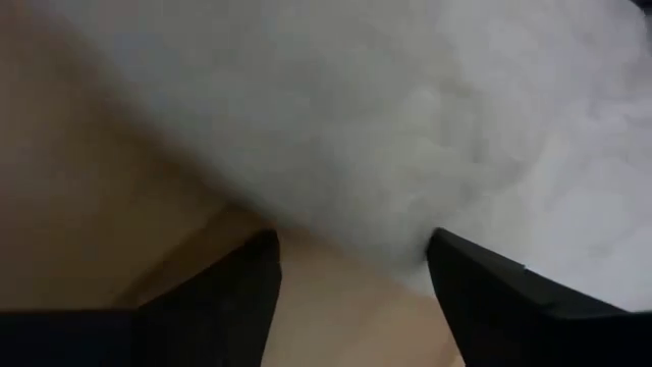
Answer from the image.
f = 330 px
**Question:** Is it pixel (221, 326) or pixel (260, 102) that's closer to the camera? Use a full sentence.
**Answer:** Out of pixel (221, 326) and pixel (260, 102), closest to the camera is pixel (221, 326).

**Question:** Find the distance between pixel (317, 72) and the camera. A rough figure will do. Use a full sentence.
**Answer:** The camera is separated from pixel (317, 72) by 105 millimeters.

**Question:** what depth is pixel (24, 103) at
A rough figure will do. Use a full sentence.
**Answer:** From the viewpoint of this photo, pixel (24, 103) is 75 millimeters away.

**Question:** From where this photo was taken, how far away is pixel (236, 261)? A rough figure will do. Use a full sentence.
**Answer:** The estimated depth of pixel (236, 261) from the camera is 78 millimeters.

